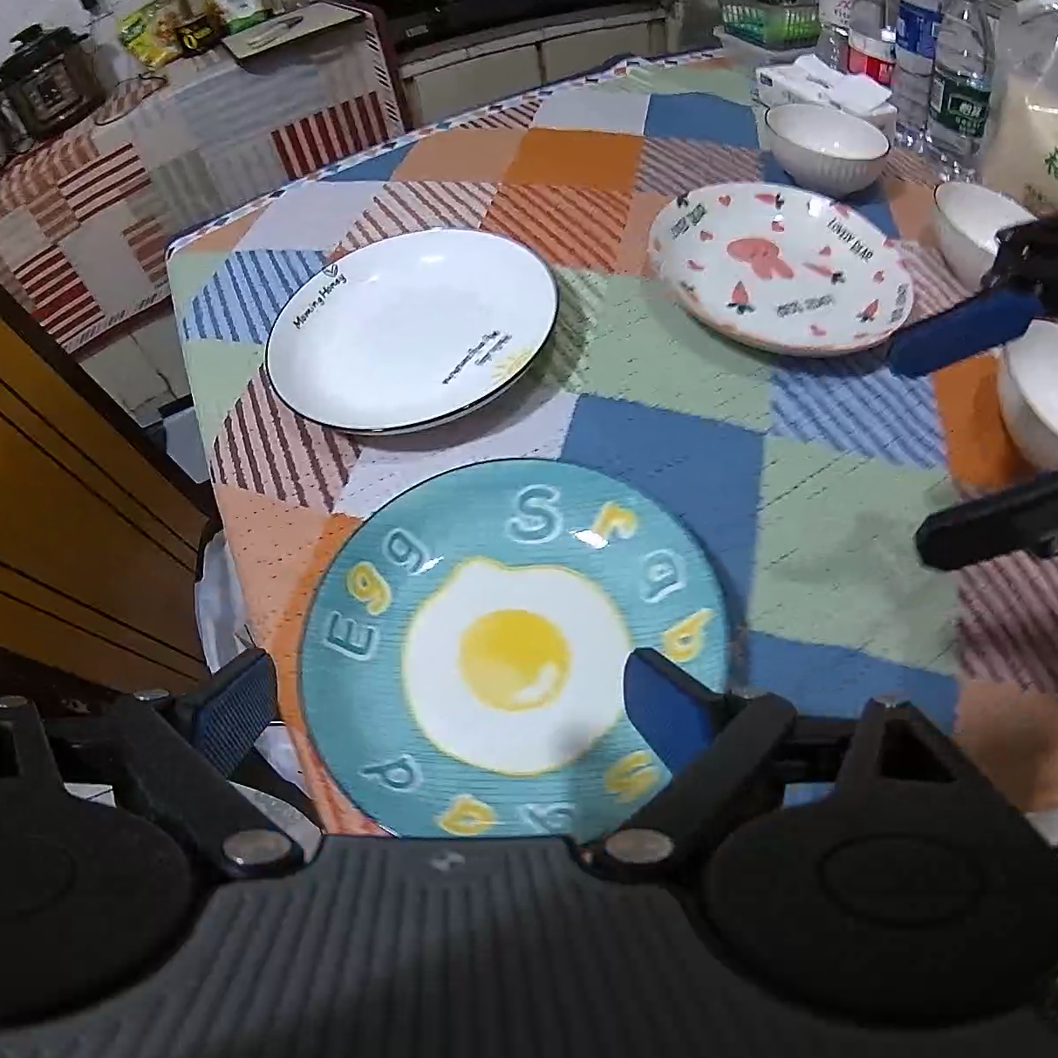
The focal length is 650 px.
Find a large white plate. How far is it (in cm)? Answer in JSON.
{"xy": [418, 328], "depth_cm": 45.1}
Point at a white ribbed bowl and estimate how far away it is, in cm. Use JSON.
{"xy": [839, 170], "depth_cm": 41.0}
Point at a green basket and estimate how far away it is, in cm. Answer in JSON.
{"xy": [791, 24], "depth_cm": 52.0}
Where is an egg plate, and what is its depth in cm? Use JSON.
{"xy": [471, 631], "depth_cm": 32.0}
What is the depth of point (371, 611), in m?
0.33
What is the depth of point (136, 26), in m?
1.15
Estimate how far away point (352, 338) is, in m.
0.46
